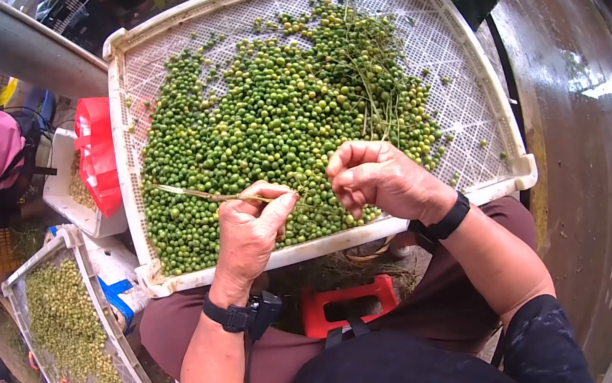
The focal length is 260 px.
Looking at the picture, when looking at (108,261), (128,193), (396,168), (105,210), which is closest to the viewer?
(396,168)

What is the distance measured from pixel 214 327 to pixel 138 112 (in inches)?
18.00

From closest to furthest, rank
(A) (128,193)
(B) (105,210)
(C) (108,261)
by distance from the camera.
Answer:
(A) (128,193)
(B) (105,210)
(C) (108,261)

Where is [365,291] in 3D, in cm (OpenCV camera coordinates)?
(18.6, 30.0, 74.9)

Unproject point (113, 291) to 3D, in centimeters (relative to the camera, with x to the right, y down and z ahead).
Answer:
(-57.1, 28.6, 58.5)

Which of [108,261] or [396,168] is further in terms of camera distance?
[108,261]

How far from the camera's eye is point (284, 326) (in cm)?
80.5

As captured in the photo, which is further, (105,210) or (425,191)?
(105,210)

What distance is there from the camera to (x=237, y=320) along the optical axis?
28.7 centimetres

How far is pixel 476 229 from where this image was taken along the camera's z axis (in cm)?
27.3

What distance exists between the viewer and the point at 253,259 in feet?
0.896

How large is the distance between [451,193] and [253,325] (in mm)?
314

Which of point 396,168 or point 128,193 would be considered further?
point 128,193

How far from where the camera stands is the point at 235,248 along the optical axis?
273 mm

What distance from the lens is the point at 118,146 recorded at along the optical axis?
1.368 feet

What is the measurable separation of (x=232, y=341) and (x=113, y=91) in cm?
53.7

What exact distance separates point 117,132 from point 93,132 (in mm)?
160

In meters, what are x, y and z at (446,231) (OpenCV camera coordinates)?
(0.182, 0.047, 0.301)

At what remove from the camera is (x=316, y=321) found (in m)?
0.619

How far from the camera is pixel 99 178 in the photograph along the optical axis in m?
0.500

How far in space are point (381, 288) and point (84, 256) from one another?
0.891 metres

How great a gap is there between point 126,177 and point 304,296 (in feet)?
2.067

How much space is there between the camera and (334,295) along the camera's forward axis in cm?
75.1
